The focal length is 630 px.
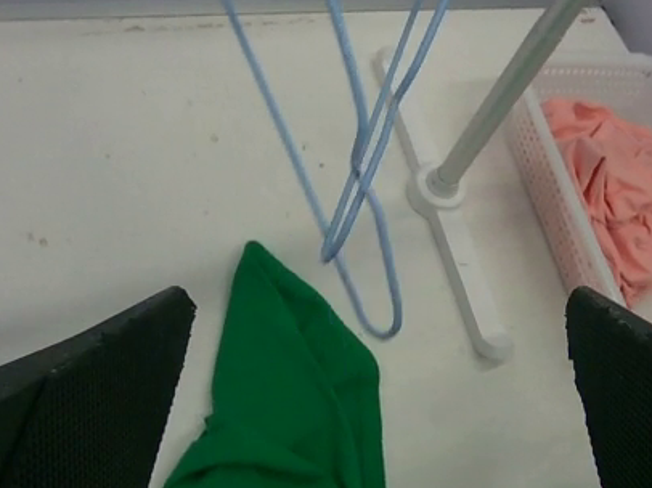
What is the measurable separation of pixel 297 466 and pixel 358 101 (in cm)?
38.2

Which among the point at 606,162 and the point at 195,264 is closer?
the point at 195,264

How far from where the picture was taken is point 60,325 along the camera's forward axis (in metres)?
0.520

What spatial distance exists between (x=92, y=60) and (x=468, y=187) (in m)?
0.405

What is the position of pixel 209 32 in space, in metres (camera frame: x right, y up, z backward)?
(-0.124, 0.229, -0.690)

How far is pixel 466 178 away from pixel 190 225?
0.301 m

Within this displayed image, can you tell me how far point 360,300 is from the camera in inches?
23.21

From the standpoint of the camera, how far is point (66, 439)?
0.105 meters

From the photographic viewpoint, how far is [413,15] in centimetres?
76.5

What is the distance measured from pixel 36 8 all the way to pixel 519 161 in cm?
53.0

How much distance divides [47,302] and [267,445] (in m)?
0.209

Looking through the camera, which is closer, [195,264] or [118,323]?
[118,323]

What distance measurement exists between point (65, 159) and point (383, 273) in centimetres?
30.5

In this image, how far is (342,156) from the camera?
0.659m

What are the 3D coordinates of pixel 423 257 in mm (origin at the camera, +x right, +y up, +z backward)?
(99, -14, -627)

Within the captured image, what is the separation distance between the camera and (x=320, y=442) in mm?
508

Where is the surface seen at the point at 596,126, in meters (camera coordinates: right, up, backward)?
(0.304, 0.133, -0.668)

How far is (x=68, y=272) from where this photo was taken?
54.0cm

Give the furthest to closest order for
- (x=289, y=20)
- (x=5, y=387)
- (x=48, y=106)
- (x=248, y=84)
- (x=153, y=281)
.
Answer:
(x=289, y=20) > (x=248, y=84) > (x=48, y=106) > (x=153, y=281) > (x=5, y=387)

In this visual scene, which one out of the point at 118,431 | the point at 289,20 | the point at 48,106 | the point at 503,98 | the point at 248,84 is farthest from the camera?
the point at 289,20

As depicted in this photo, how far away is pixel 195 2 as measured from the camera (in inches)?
27.72

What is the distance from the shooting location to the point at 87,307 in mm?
530

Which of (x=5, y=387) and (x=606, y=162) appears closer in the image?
(x=5, y=387)
